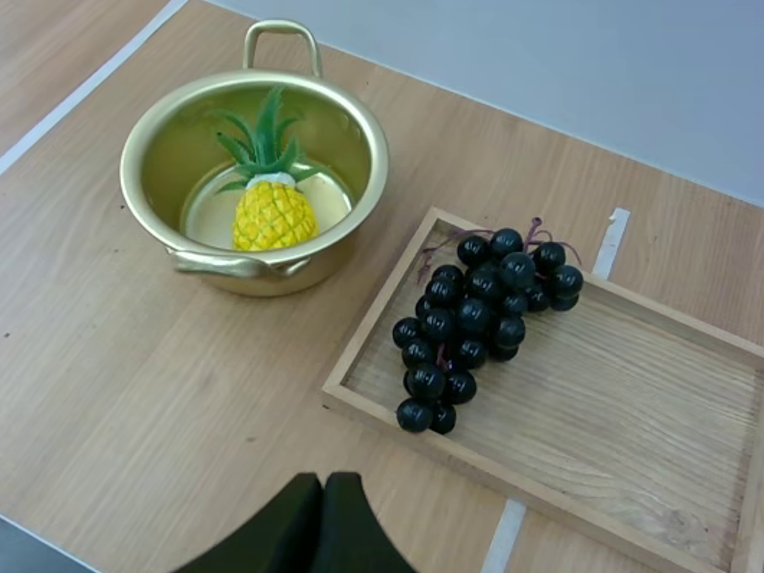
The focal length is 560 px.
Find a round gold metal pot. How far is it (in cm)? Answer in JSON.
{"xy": [173, 153], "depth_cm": 38.1}
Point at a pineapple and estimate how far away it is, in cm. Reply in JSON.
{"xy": [275, 218], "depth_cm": 34.8}
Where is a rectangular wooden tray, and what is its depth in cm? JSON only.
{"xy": [633, 419], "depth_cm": 35.0}
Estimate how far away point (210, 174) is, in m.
0.413
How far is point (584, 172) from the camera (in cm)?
45.5
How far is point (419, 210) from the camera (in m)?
0.429
